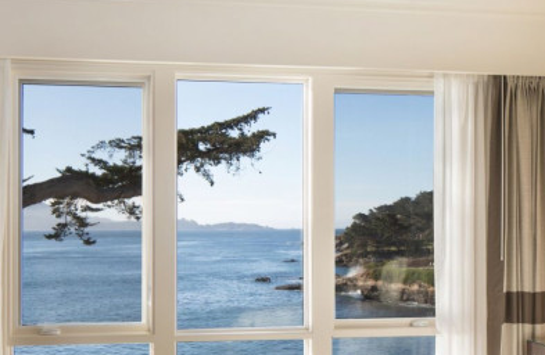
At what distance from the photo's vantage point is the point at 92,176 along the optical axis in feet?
14.2

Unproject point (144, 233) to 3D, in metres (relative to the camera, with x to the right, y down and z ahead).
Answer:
(-0.72, 0.32, 4.34)

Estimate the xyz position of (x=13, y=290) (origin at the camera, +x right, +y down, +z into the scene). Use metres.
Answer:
(-1.43, 0.62, 4.17)

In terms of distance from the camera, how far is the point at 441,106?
4582mm

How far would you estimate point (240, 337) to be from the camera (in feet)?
14.5

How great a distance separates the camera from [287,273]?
15.0 ft

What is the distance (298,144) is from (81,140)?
1.26 meters

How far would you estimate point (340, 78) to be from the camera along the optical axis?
4.59 m

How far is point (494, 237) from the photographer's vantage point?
4.55 meters

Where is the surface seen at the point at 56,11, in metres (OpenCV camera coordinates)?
(-1.14, -0.87, 4.12)

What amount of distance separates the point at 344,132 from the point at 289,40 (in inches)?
25.7

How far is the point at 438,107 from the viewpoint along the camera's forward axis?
15.0ft

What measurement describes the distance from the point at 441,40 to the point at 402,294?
1.51m

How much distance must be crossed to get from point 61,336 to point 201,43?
1.78 m

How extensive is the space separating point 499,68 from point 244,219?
5.69ft

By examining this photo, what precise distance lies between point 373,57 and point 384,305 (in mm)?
1467

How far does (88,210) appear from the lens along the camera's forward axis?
4326 mm

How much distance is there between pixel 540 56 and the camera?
4661 mm
